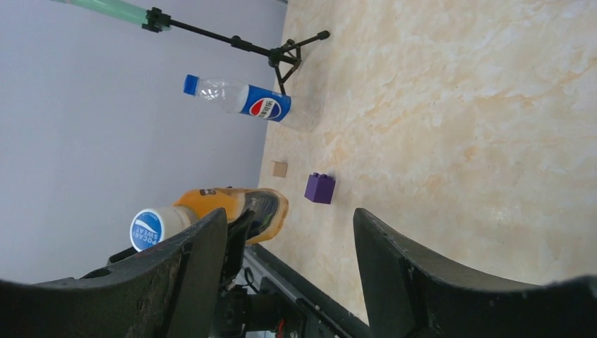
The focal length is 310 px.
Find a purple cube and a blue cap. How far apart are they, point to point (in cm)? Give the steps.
Purple cube: pixel (319, 183), depth ≈ 46.6 cm
Blue cap: pixel (146, 228), depth ≈ 19.2 cm
Offset in the image plane ≈ 13.0 cm
Depth offset = 46.6 - 19.2 = 27.4 cm
Straight-line distance = √(offset in the image plane² + depth offset²) = √(13.0² + 27.4²) = 30.3 cm
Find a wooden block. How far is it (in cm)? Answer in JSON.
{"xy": [279, 165], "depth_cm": 64.7}
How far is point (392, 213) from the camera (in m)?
0.359
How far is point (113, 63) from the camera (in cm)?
70.0
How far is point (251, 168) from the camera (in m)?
0.845
